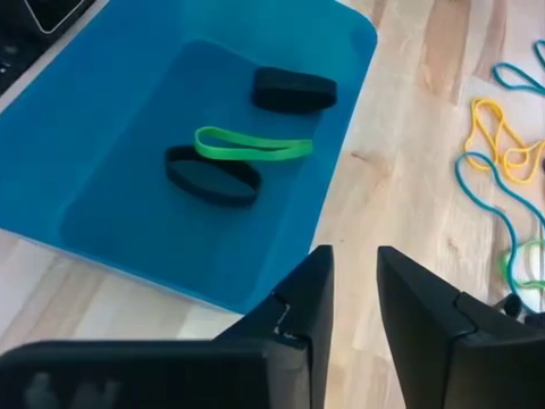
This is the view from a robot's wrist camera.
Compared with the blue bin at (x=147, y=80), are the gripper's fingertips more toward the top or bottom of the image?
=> The gripper's fingertips are nearer the bottom of the image than the blue bin at (x=147, y=80).
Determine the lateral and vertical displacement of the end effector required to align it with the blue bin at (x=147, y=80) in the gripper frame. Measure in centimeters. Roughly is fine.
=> The gripper should go 12 centimeters to the left and 5 centimeters up.
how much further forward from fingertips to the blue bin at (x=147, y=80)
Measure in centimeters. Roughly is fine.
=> 14 centimeters from the fingertips.
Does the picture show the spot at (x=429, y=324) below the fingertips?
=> Yes.
